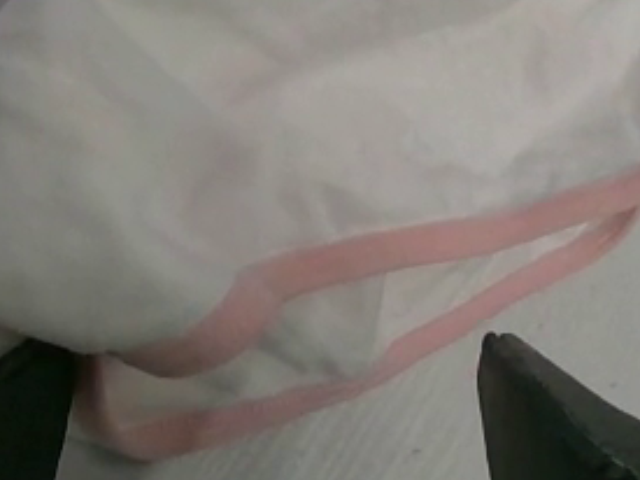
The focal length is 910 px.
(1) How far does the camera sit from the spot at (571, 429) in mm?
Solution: 102
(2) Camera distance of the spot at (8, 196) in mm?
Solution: 131
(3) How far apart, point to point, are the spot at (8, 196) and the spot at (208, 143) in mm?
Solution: 37
